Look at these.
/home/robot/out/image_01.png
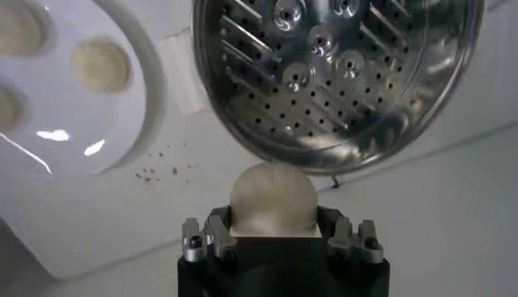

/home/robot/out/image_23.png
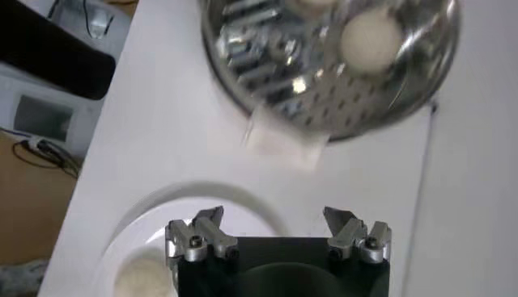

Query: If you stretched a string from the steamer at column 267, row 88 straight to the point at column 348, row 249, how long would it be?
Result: Looks like 9.1 inches.
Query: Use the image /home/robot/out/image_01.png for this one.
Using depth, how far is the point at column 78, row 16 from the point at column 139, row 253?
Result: roughly 17.9 inches
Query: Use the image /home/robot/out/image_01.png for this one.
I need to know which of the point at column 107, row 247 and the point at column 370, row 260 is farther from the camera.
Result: Farther: the point at column 107, row 247
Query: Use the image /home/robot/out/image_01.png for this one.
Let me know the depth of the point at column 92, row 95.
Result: Depth: 17.5 inches.
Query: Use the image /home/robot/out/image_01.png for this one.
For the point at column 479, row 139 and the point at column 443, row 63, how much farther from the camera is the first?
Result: Close to 10.9 inches.
